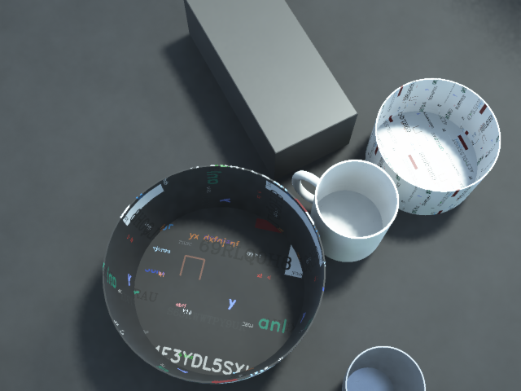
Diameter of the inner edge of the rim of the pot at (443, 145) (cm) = 14 centimetres
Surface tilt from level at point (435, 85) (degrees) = 89 deg
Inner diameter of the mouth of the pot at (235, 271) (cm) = 22 centimetres
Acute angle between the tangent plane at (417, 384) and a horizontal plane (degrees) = 87 deg
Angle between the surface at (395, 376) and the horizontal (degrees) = 82 deg
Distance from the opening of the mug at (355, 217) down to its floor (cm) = 9 centimetres
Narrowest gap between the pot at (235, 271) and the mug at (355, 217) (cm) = 1 centimetre
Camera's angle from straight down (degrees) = 20 deg
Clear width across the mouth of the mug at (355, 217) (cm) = 8 centimetres
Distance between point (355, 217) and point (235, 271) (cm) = 15 centimetres
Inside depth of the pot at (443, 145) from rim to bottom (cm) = 8 centimetres
